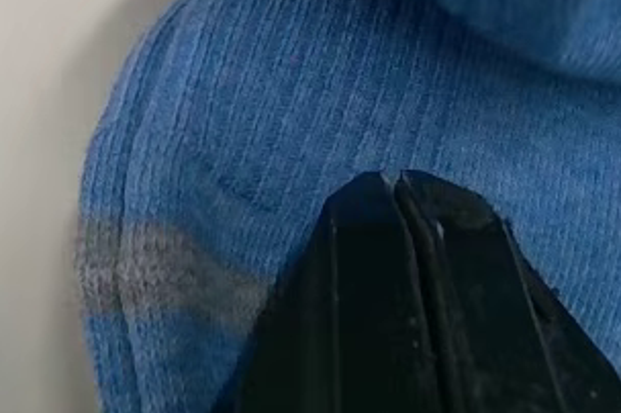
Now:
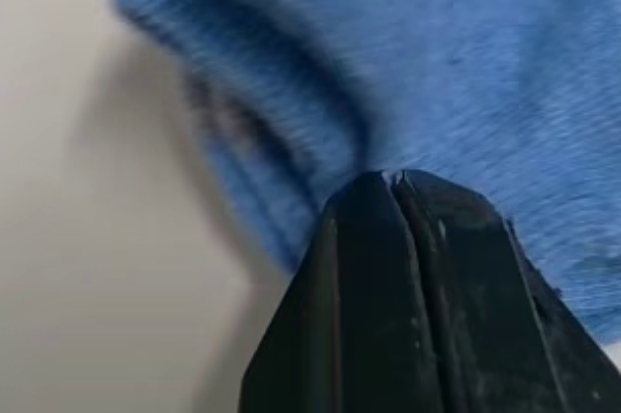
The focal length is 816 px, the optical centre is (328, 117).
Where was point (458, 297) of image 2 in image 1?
on the gripper
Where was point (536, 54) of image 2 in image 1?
hidden
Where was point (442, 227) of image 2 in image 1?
on the gripper
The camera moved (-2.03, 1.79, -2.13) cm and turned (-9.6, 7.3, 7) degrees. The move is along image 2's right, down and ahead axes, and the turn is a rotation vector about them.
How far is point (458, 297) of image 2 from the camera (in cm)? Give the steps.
In image 1: it moves with the camera, so can't triangulate
Estimated depth ≈ 6.6 cm
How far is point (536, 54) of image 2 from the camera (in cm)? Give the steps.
In image 1: hidden, so can't triangulate
Estimated depth ≈ 10.8 cm
